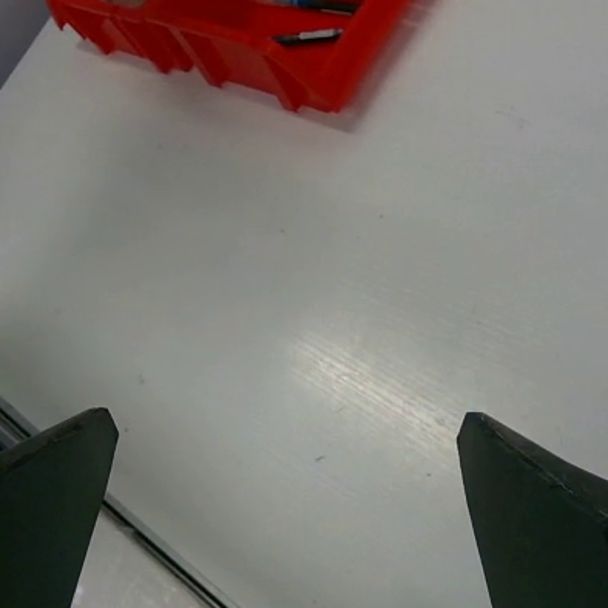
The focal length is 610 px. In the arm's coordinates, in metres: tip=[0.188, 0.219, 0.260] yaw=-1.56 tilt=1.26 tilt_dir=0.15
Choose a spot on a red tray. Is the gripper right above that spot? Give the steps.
Red tray: at (209, 27)
Spot straight below the gripper: (458, 514)
Offset right in the picture ~ -0.140 m
Offset up in the picture ~ 0.350 m
Picture right, in the arm's axes = (cos(yaw), sin(yaw)) = (cos(-1.56), sin(-1.56)) = (0.011, -1.000)
Picture up, in the arm's axes = (-sin(yaw), cos(yaw)) = (1.000, 0.011)
Move = offset right * picture right + offset up * picture up = -0.140 * (0.011, -1.000) + 0.350 * (1.000, 0.011) = (0.348, 0.144) m
New position = tip + move = (0.188, 0.219) + (0.348, 0.144) = (0.536, 0.363) m
Length of the move = sqrt(0.348**2 + 0.144**2) = 0.377 m
Lined up (within 0.02 m)? 0.377 >= 0.02, so no
